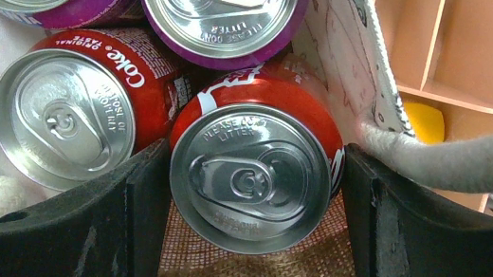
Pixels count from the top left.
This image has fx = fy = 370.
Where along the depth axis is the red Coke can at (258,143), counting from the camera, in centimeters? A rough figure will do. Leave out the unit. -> 11
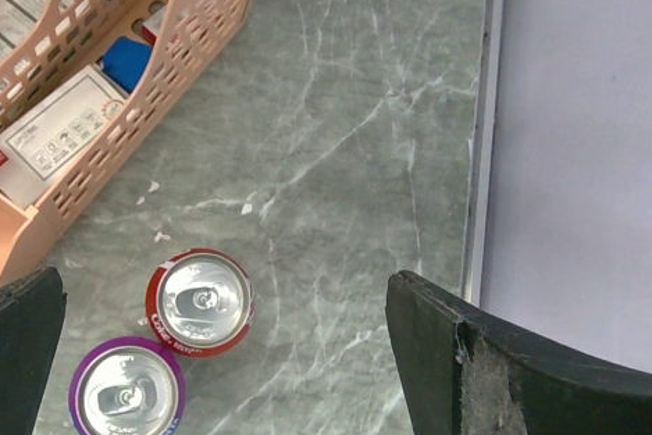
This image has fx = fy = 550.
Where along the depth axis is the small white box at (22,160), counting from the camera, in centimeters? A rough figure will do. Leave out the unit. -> 39
